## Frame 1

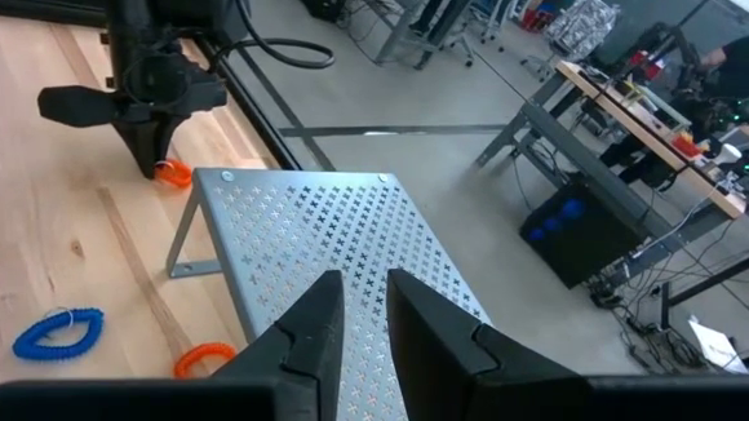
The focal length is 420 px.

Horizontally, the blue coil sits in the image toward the left.
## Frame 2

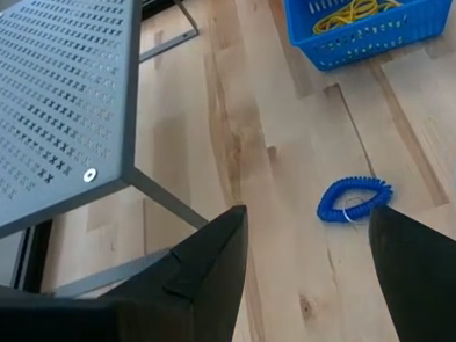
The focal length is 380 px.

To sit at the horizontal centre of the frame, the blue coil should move left.
